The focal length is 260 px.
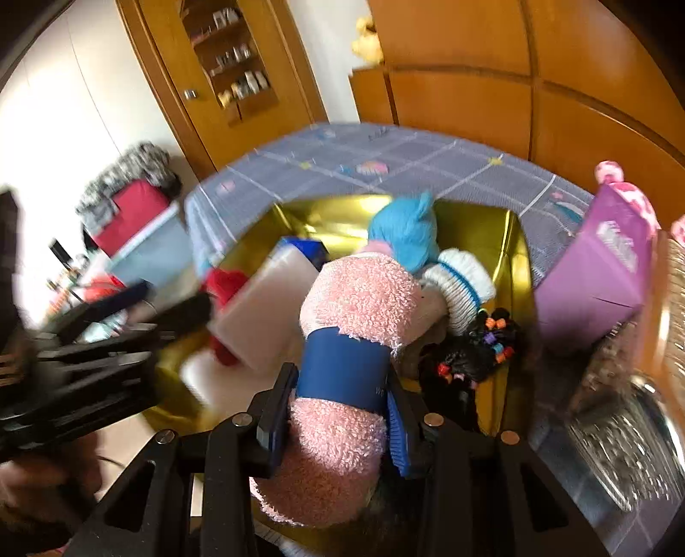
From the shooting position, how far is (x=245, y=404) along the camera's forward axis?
0.606ft

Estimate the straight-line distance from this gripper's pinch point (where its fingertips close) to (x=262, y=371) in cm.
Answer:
9.3

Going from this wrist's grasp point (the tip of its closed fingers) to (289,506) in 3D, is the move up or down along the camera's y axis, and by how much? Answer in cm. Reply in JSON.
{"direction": "down", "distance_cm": 3.5}

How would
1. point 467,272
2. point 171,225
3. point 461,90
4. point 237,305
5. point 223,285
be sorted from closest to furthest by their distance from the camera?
point 467,272 < point 237,305 < point 223,285 < point 461,90 < point 171,225

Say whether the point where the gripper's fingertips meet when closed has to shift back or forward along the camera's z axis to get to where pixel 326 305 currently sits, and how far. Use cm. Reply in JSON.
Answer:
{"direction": "back", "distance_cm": 2.5}

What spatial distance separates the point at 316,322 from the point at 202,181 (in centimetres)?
184.0

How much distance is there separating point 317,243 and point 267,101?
1.766 m

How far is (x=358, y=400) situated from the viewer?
8.4cm

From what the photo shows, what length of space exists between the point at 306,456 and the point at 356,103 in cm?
93.4

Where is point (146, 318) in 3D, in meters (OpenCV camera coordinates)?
(-0.093, 0.010, 0.104)

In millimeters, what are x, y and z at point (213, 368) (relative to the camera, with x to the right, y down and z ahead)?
(-110, 62, 213)

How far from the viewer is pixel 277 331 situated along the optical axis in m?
0.202

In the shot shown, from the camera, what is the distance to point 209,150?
1.385 m

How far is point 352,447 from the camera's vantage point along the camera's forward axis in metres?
0.077

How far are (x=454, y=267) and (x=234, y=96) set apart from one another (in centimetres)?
185.4

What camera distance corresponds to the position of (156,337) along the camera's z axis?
98mm

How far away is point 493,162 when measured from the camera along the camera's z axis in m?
0.343

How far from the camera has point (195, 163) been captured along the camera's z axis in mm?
1389

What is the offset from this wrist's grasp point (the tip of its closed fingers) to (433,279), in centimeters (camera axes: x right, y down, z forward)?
(6.4, -5.0, 4.0)

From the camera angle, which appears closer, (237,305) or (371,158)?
(237,305)

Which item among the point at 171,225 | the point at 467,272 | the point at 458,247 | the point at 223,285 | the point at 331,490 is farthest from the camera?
the point at 171,225

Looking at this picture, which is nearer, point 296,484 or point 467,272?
point 296,484

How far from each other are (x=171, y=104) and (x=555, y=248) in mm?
1872

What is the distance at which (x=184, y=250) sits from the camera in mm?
1332

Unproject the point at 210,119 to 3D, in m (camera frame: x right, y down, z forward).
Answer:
(-0.803, -1.145, 1.256)

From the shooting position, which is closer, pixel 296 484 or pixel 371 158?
pixel 296 484

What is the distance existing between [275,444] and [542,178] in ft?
1.534
